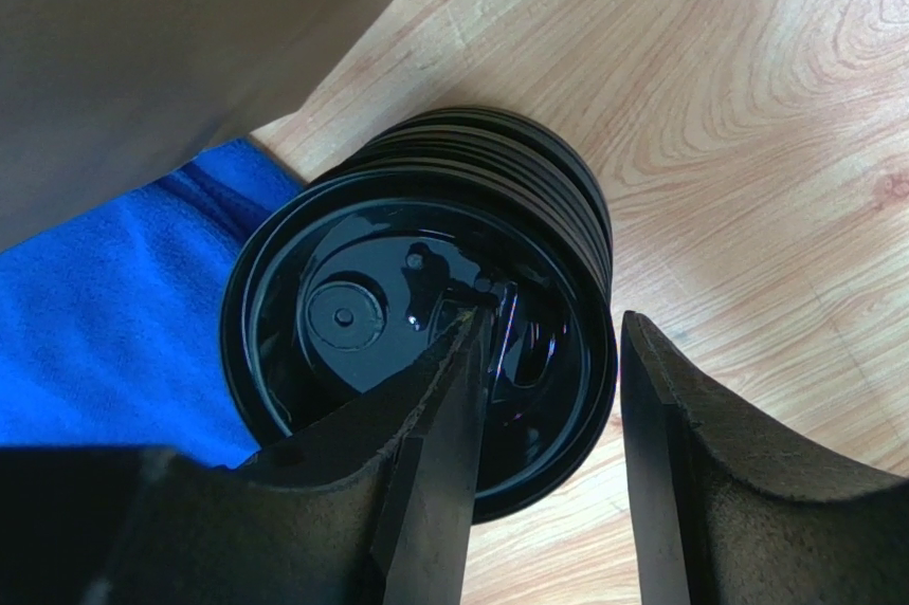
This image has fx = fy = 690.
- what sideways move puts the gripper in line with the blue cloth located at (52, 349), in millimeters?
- 178 mm to the left, roughly.
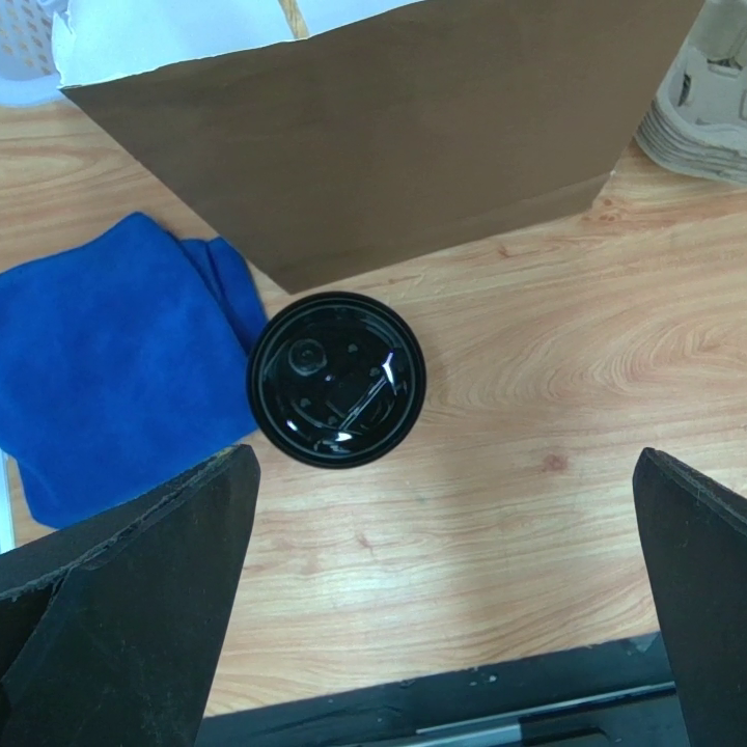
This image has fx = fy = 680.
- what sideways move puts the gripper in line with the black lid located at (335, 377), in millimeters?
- 60 mm to the left, roughly.
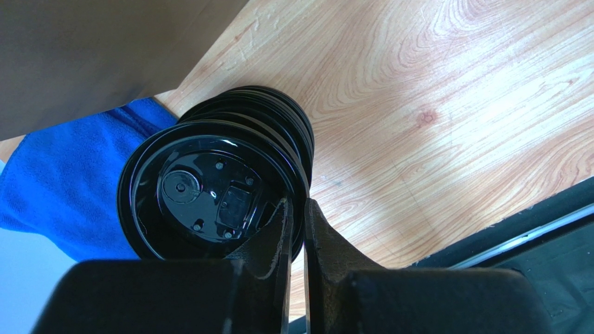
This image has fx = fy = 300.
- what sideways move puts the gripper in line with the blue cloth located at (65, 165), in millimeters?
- 192 mm to the left, roughly.
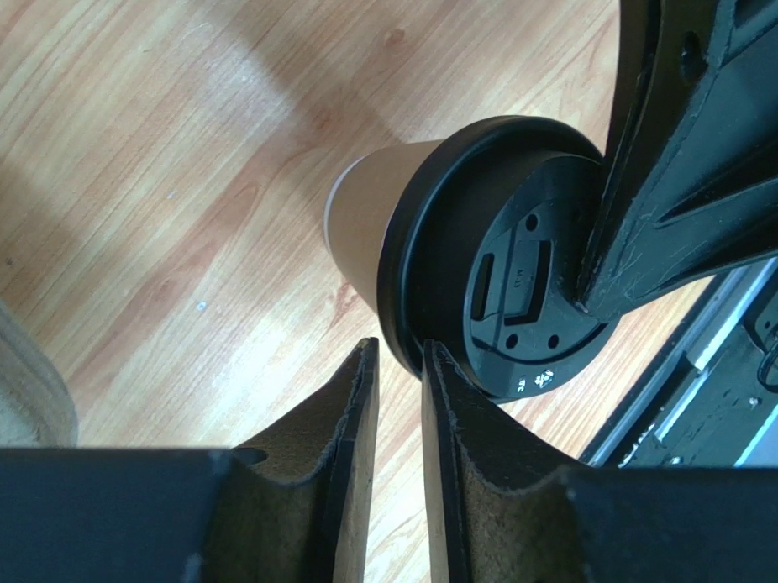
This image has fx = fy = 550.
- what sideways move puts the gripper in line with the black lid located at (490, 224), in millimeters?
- 22 mm to the right, roughly.
